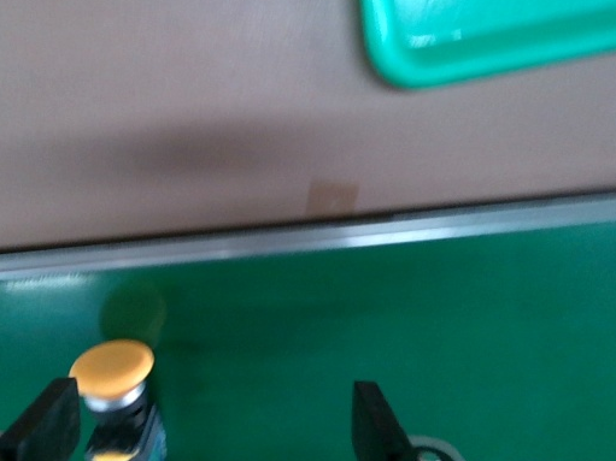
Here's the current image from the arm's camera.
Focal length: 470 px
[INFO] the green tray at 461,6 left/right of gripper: right
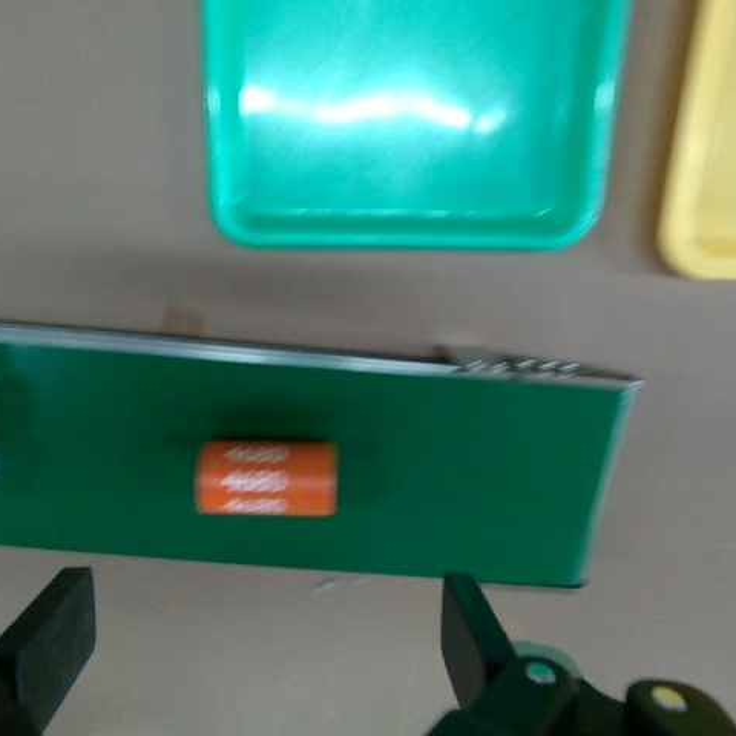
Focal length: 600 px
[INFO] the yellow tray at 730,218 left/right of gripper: right
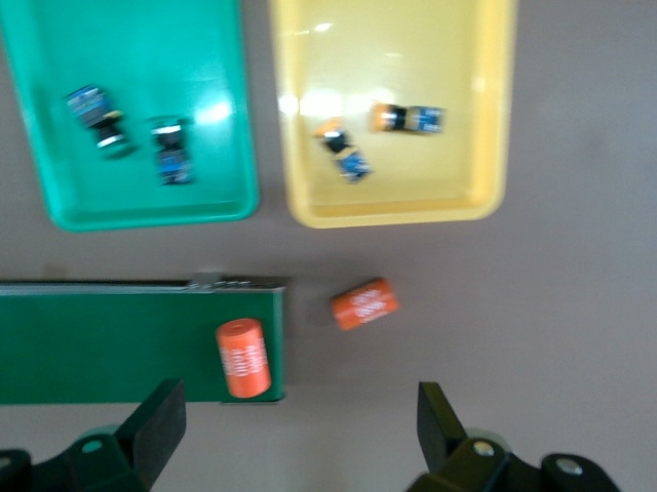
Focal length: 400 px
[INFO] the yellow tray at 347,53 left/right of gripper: right
